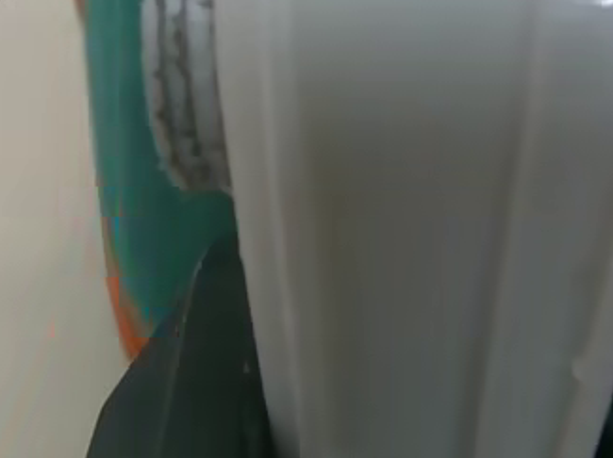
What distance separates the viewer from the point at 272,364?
0.059 meters

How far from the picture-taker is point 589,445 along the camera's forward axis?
0.195 ft

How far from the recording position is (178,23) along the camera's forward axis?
2.35 inches

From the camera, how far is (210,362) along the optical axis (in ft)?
0.204

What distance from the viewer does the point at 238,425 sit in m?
0.058

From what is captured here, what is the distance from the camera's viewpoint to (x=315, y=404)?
0.058 meters

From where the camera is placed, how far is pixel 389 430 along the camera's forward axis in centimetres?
5.8
